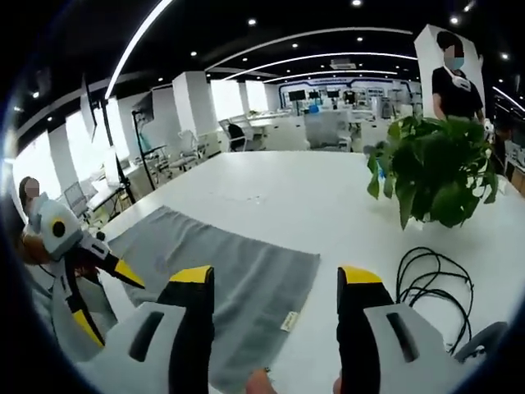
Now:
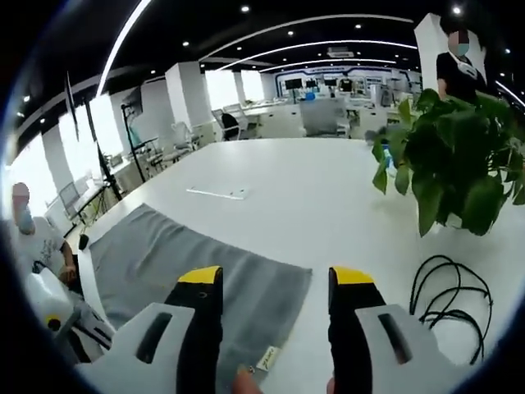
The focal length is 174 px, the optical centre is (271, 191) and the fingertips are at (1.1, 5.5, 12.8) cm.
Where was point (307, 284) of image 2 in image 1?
[316, 265]
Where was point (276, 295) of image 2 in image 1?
[292, 274]
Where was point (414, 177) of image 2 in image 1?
[396, 185]
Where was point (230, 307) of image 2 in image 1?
[256, 285]
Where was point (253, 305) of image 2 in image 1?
[275, 283]
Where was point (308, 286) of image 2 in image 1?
[318, 267]
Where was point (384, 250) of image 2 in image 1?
[375, 242]
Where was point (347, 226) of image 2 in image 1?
[346, 224]
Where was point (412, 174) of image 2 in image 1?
[395, 182]
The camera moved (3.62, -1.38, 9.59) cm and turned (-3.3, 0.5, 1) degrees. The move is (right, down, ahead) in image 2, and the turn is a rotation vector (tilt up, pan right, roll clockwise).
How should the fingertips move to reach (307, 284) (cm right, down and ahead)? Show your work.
Same point in image 1: (316, 265)
Lens distortion: too large to triangulate
Depth by eye ≈ 24.4 cm
Right of the camera ≈ 5.8 cm
Down from the camera ≈ 14.7 cm
From the fingertips = (right, down, depth) - fingertips = (5.8, 14.7, 24.4) - (1.1, 5.5, 12.8) = (4.7, 9.2, 11.6) cm
Between the fingers? no
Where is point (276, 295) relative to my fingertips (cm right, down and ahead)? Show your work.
Same point in image 1: (292, 274)
Lens distortion: too large to triangulate
Depth by eye ≈ 23.7 cm
Right of the camera ≈ 0.9 cm
Down from the camera ≈ 16.1 cm
From the fingertips = (right, down, depth) - fingertips = (0.9, 16.1, 23.7) - (1.1, 5.5, 12.8) = (-0.2, 10.6, 10.9) cm
Between the fingers? no
